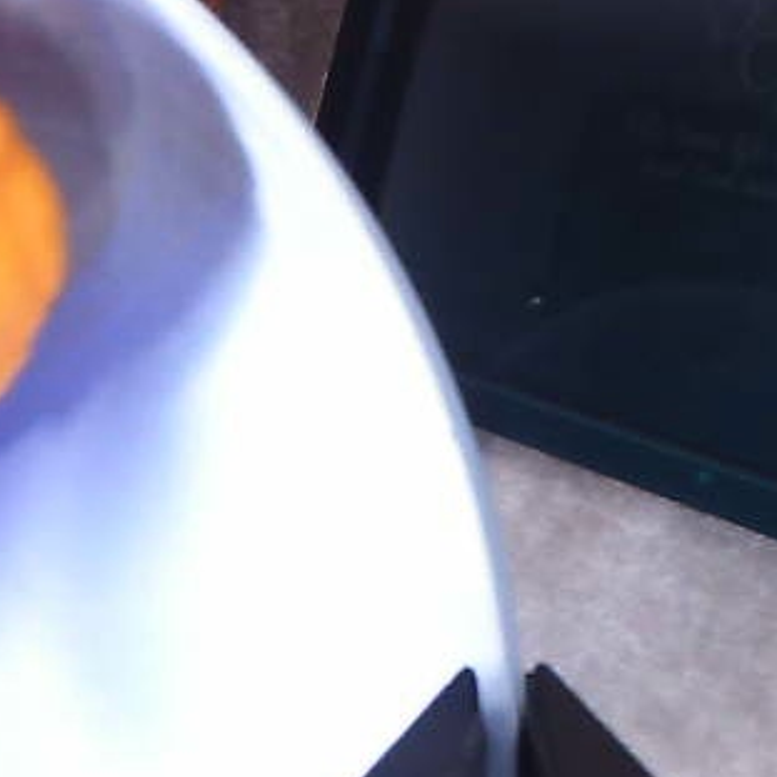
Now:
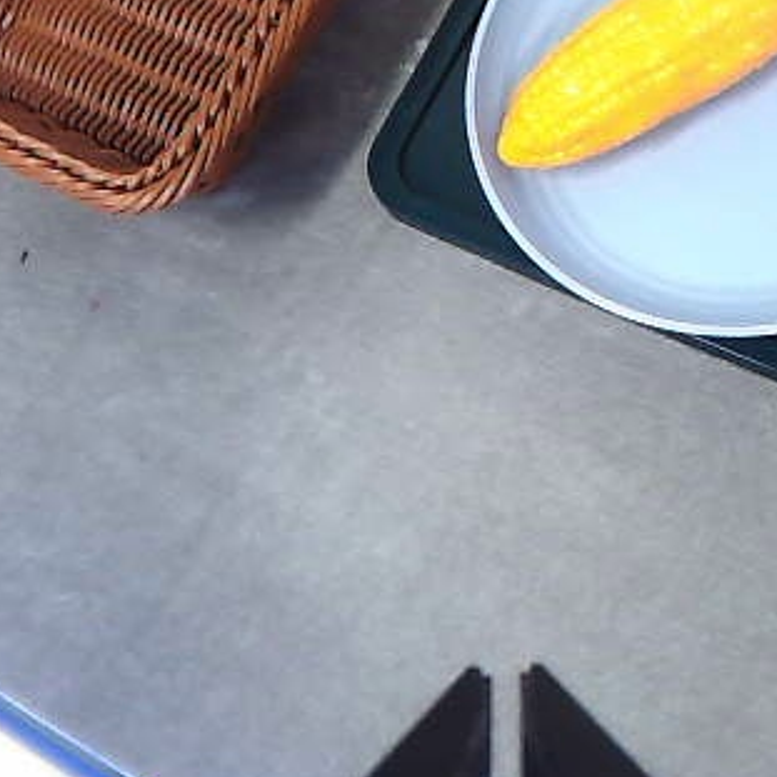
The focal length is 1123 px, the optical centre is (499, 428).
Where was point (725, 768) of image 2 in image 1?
out of view
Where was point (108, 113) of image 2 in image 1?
out of view
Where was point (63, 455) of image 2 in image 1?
hidden
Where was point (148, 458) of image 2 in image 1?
hidden
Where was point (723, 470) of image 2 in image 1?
out of view
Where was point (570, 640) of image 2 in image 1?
out of view
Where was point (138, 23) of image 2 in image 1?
out of view
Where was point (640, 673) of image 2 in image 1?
out of view
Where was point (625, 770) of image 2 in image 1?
on the gripper
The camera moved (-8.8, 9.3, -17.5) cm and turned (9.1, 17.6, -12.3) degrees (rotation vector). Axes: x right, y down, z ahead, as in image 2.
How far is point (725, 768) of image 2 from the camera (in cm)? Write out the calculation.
In image 1: out of view, so can't triangulate
Depth ≈ 35.7 cm
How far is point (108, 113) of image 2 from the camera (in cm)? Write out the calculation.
In image 1: out of view, so can't triangulate
Depth ≈ 47.1 cm
